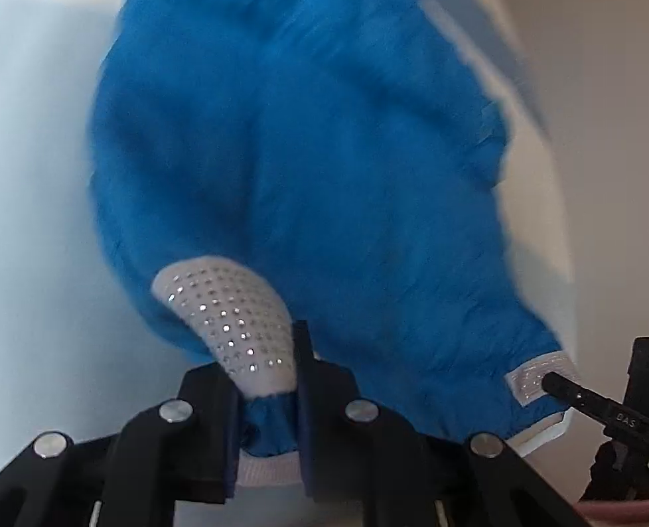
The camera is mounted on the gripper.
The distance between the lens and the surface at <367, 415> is 8 centimeters.
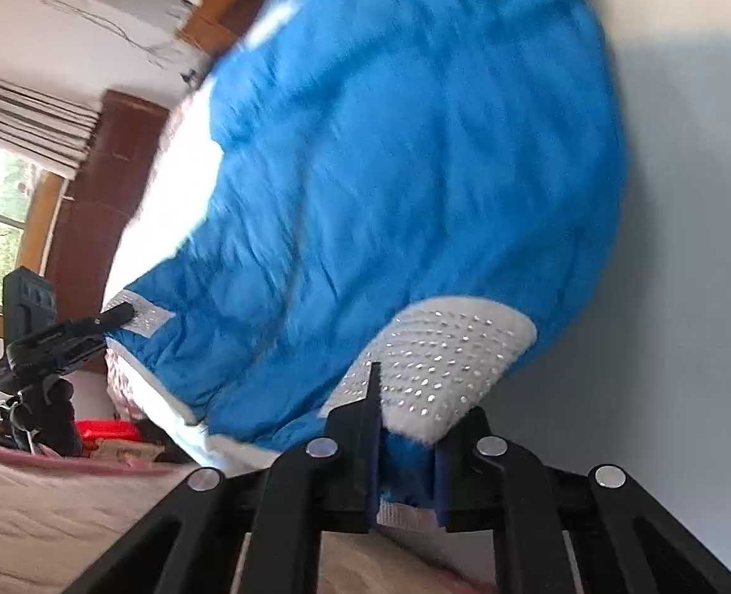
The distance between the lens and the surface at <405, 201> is 23 centimeters.
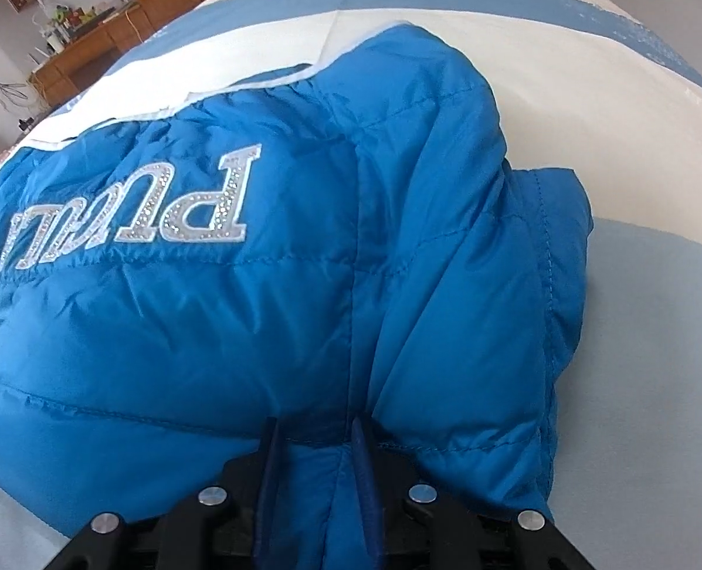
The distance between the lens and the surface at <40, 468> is 9 centimeters.
